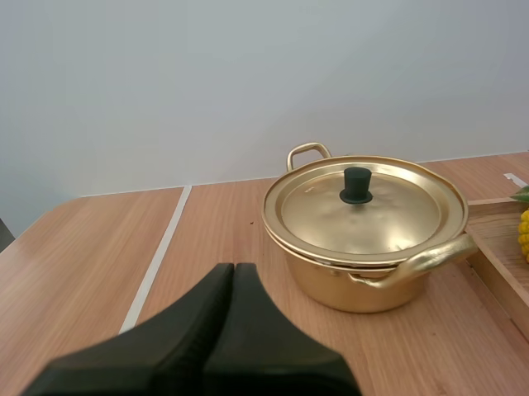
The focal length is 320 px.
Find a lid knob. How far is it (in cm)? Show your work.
Pixel: (355, 193)
Edge pixels: (356, 167), (356, 203)
Apparent span = 203 - 167 = 36 px
Actual span ≈ 3.1 cm
Distance from the camera = focal length * actual span / apparent span = 320 * 3.1 / 36 = 27.6 cm
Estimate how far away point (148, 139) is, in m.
0.470
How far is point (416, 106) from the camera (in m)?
0.440
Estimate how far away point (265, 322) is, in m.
0.074
